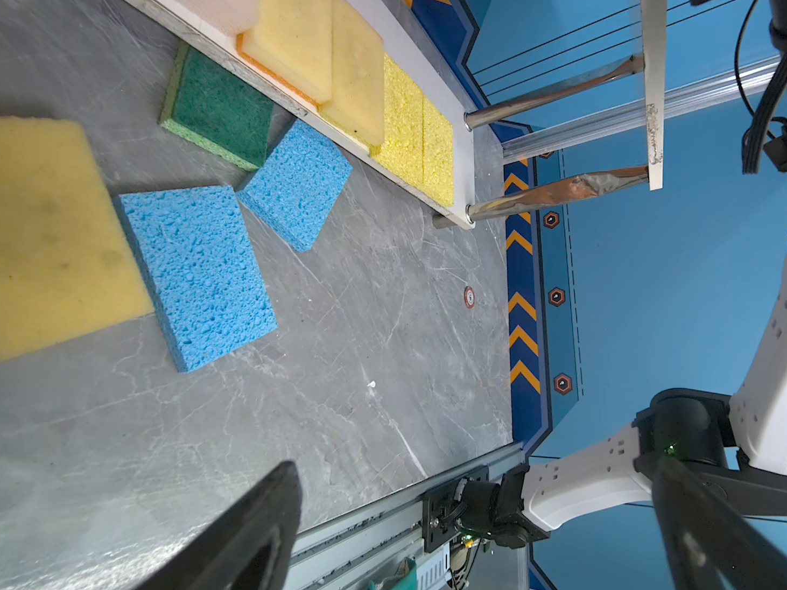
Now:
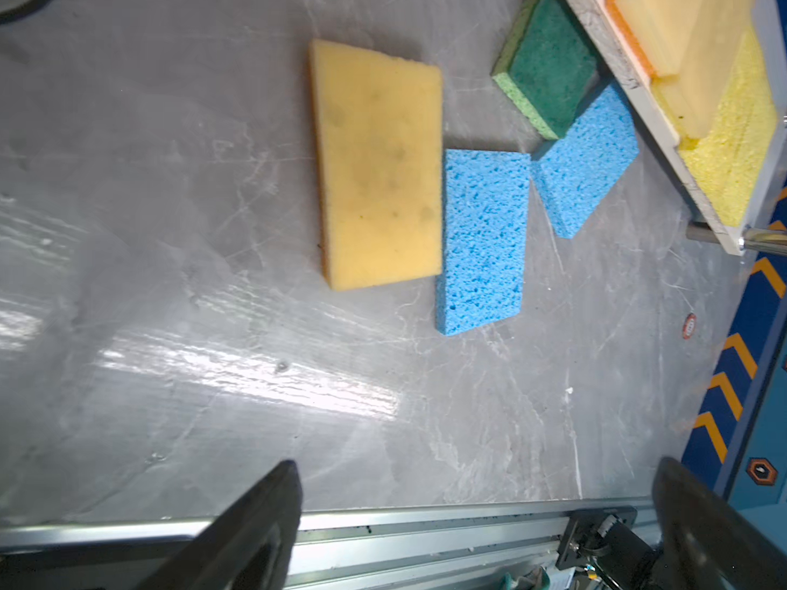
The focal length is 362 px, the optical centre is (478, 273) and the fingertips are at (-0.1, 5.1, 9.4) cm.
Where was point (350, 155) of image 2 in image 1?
out of view
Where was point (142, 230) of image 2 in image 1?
out of view
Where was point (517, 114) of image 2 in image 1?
[206, 154]
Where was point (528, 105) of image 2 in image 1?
[212, 144]
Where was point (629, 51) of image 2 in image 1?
[283, 88]
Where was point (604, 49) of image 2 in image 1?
[261, 88]
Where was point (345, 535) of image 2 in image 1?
out of view
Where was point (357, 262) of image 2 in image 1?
[22, 324]
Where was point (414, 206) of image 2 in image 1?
[90, 254]
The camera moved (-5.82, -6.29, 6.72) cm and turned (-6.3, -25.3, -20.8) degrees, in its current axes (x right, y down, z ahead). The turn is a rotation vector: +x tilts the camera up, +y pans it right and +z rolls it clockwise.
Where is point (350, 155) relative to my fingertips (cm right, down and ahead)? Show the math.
Same point in image 1: out of view, so can't triangulate
Estimated depth ≈ 18.8 cm
Right of the camera ≈ -6.6 cm
Down from the camera ≈ -5.7 cm
From the fingertips = (right, down, depth) - fingertips = (-6.6, -5.7, 18.8) - (-0.1, 5.1, 9.4) = (-6.5, -10.8, 9.4) cm
Between the fingers? no
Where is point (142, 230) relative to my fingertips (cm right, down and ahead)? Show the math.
Same point in image 1: out of view, so can't triangulate
Estimated depth ≈ 15.9 cm
Right of the camera = (x - centre x) * depth / focal length = (142 - 478) * 15.9 / 362 = -14.8 cm
Down from the camera = (y - centre y) * depth / focal length = (230 - 273) * 15.9 / 362 = -1.9 cm
From the fingertips = (right, down, depth) - fingertips = (-14.8, -1.9, 15.9) - (-0.1, 5.1, 9.4) = (-14.7, -7.0, 6.5) cm
Between the fingers? no
